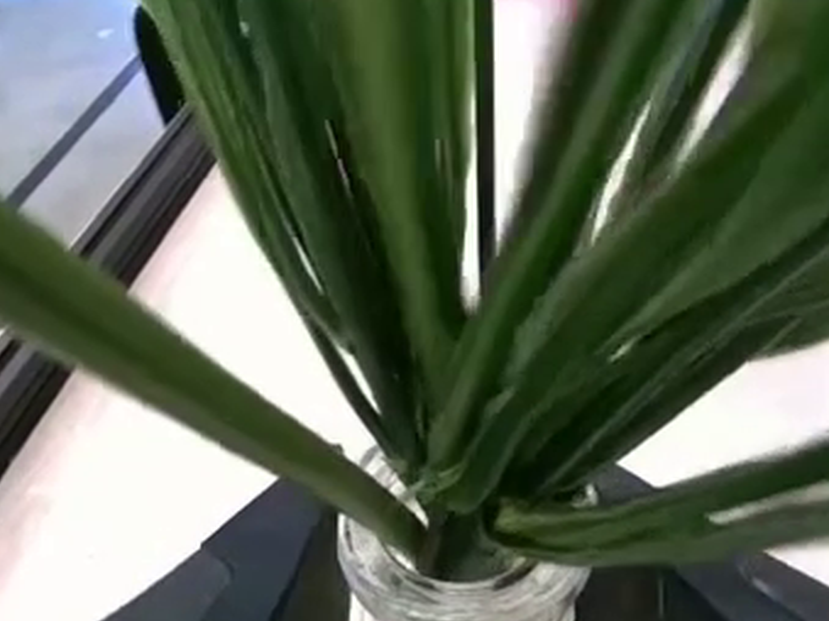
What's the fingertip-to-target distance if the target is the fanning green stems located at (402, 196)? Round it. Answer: 5 cm
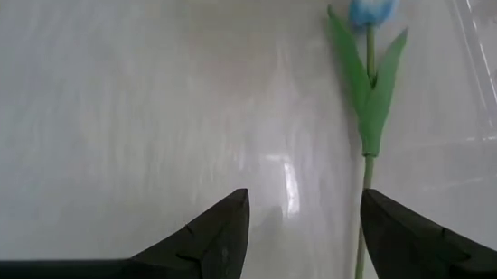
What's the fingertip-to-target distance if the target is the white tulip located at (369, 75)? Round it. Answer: 13 cm
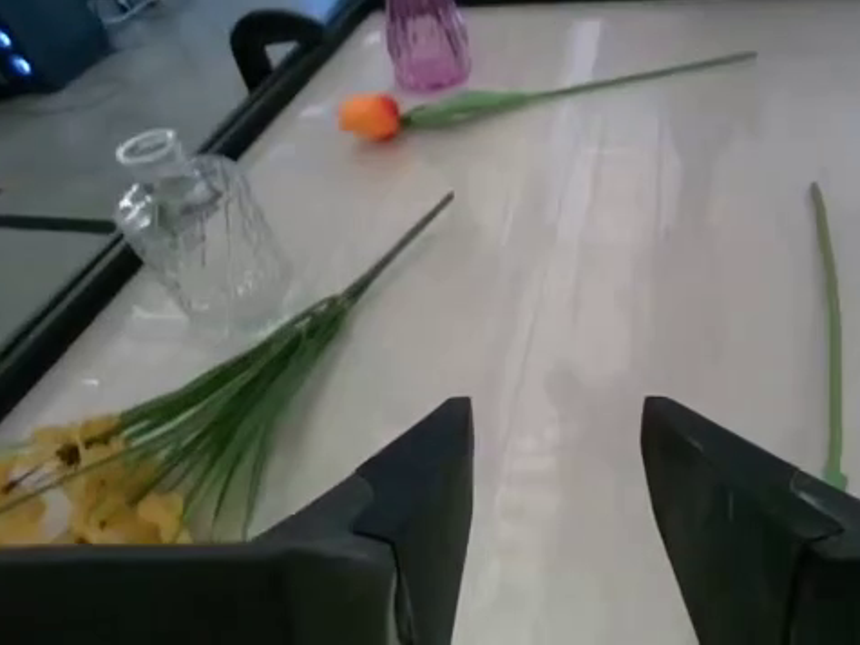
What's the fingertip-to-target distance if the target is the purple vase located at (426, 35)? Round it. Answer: 45 cm
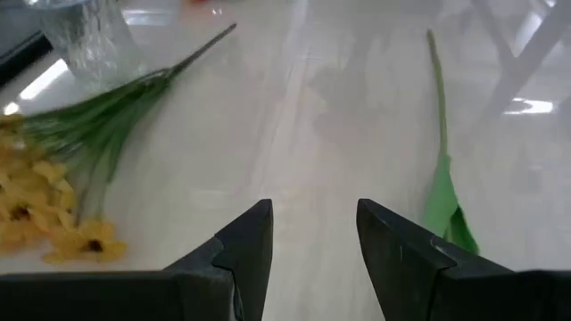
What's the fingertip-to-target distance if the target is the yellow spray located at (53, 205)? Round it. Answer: 16 cm
